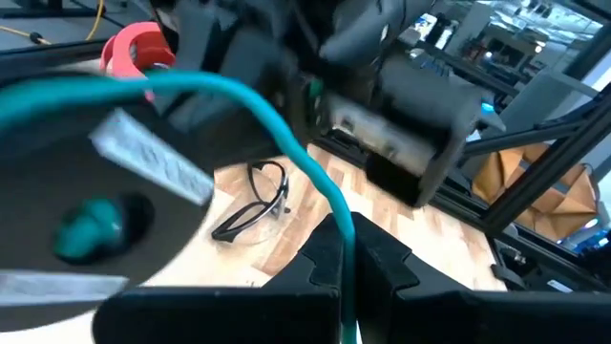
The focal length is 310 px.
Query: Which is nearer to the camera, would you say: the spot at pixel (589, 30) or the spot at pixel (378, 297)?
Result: spot at pixel (378, 297)
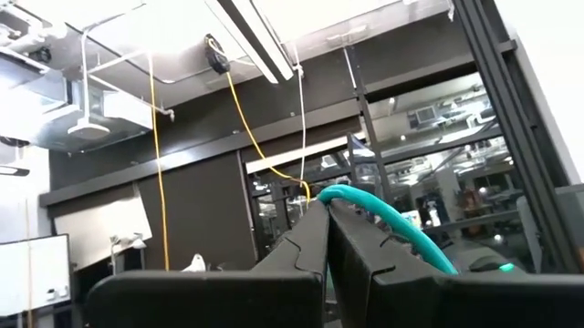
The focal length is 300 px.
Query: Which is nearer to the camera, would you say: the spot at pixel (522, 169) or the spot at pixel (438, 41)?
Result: spot at pixel (522, 169)
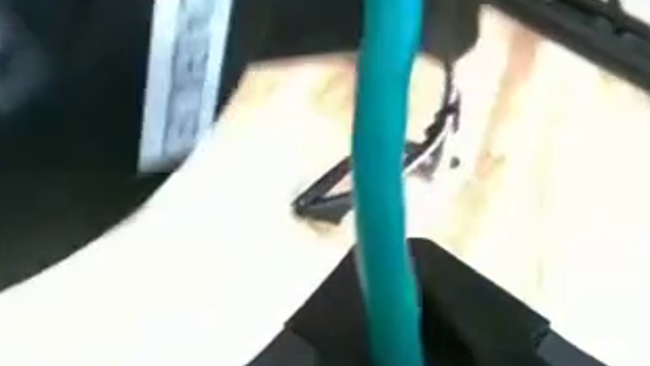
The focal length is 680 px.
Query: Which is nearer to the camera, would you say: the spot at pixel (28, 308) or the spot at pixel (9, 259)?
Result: spot at pixel (9, 259)
